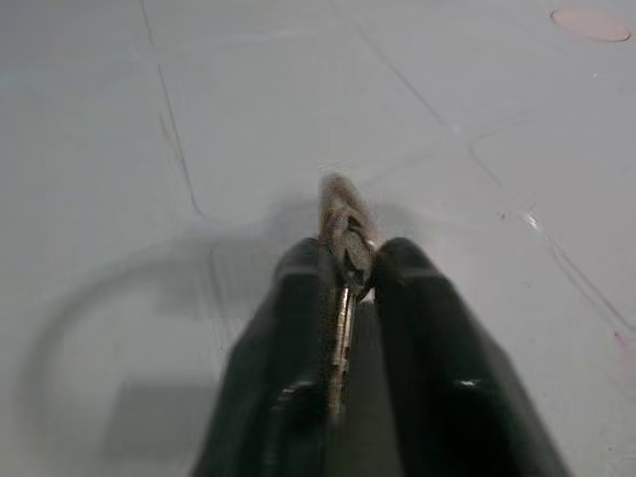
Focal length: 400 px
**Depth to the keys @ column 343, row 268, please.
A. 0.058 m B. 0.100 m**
B

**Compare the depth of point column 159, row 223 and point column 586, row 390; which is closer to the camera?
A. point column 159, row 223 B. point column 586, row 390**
B

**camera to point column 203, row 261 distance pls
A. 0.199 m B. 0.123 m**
B

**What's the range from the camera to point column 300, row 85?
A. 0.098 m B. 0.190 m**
B

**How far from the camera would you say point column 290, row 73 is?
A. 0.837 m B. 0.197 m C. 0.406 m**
B

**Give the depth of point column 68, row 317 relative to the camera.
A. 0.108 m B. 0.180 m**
A

